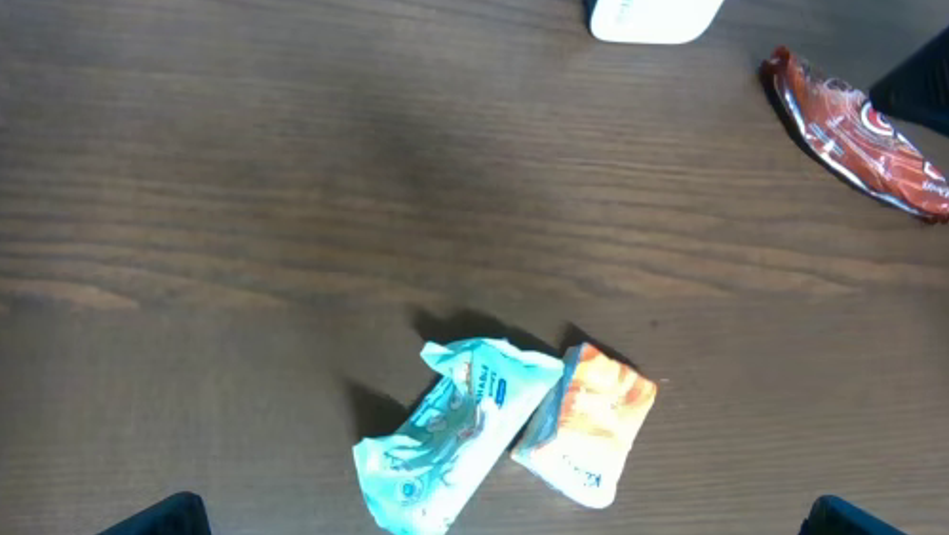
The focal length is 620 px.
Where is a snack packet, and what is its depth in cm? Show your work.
Location: (582, 431)
Edges: (556, 488), (623, 364)
Size in the image = √((623 - 556)² + (488 - 364)²) = 141 px
Physical size ≈ 7.5 cm
Depth = focal length · physical size / size in the image = 620 · 7.5 / 141 = 33.0 cm
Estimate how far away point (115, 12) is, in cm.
36.1
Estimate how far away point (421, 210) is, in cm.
36.9
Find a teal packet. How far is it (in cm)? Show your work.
Location: (423, 465)
Edges: (380, 525), (506, 341)
Size in the image = √((506 - 380)² + (525 - 341)²) = 223 px
Physical size ≈ 10.8 cm
Depth = focal length · physical size / size in the image = 620 · 10.8 / 223 = 30.0 cm
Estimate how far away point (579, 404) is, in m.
0.323
